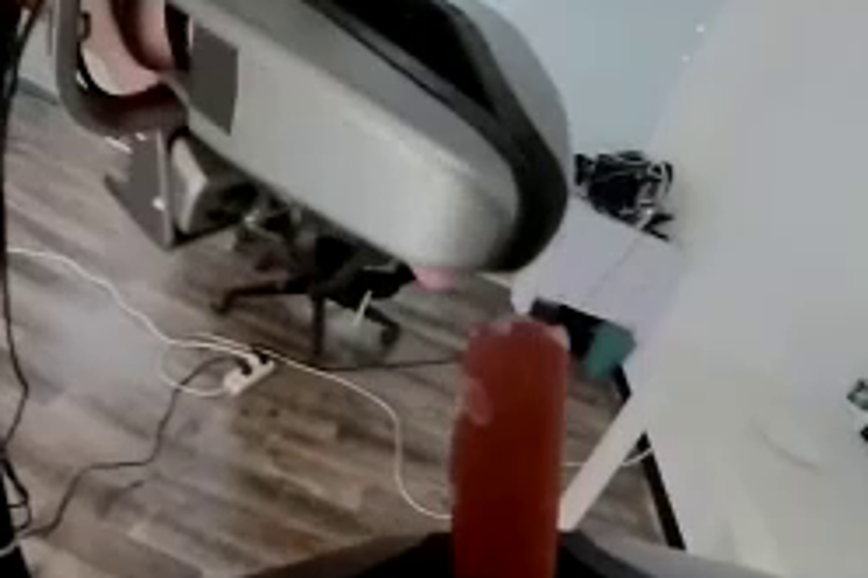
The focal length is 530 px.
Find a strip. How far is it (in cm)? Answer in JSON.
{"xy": [512, 499], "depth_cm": 9.4}
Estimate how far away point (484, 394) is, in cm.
9.6
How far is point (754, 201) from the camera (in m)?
1.941
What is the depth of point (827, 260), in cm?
145.2
